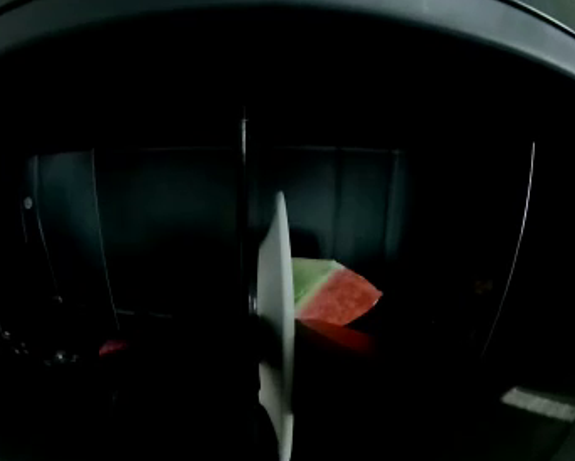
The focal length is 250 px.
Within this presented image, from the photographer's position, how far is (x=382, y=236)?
396mm

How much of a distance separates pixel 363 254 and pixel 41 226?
54.3cm

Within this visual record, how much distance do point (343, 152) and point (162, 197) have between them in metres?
0.261

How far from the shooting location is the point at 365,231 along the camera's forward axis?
39.1 cm

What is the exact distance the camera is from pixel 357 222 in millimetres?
385

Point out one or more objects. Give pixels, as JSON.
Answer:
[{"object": "plate", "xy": [276, 268]}, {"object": "wedge", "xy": [337, 295]}]

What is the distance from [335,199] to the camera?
370 millimetres

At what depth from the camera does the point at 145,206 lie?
12.48 inches

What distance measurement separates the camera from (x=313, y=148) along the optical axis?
34.3 centimetres

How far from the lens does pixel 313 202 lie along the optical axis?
36.9 cm

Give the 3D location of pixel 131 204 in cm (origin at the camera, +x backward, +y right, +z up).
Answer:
(-31.5, -21.5, 3.2)

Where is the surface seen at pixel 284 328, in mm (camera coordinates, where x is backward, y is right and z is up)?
(-95, -1, -38)

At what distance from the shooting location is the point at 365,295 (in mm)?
141
